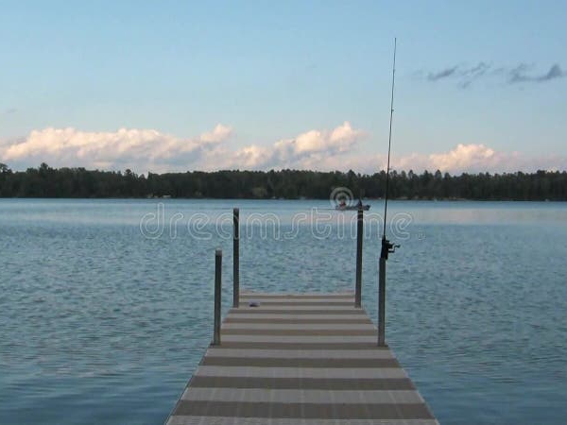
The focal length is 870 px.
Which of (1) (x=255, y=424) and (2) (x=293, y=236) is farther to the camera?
(2) (x=293, y=236)

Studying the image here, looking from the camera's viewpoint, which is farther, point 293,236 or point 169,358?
point 293,236

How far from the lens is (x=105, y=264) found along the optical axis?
32.2m

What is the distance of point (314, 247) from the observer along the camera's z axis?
147 feet

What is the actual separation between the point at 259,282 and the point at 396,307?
705 cm

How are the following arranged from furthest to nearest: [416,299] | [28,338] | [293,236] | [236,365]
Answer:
[293,236] > [416,299] > [28,338] > [236,365]

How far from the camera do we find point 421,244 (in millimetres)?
48071

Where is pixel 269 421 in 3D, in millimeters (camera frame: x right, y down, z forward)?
(-135, 2058, 8515)

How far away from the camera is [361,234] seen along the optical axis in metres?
17.9

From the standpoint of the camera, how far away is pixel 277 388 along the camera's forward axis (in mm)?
9859

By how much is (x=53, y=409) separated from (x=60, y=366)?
256cm

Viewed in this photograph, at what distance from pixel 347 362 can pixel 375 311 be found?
8090mm

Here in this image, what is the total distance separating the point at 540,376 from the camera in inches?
508

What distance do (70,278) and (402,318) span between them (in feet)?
41.0

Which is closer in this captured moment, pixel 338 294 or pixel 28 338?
pixel 28 338

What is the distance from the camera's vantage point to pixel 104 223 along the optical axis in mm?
78732

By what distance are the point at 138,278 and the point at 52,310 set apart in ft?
25.4

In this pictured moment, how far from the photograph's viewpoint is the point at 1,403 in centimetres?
1077

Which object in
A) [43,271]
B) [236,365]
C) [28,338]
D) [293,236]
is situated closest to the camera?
[236,365]

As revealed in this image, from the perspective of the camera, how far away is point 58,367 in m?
13.0

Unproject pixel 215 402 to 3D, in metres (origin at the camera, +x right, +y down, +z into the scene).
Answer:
(-0.71, 2.01, 9.15)

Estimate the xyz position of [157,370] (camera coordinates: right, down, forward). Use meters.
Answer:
(-1.87, 2.35, 12.86)

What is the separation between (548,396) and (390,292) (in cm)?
1202
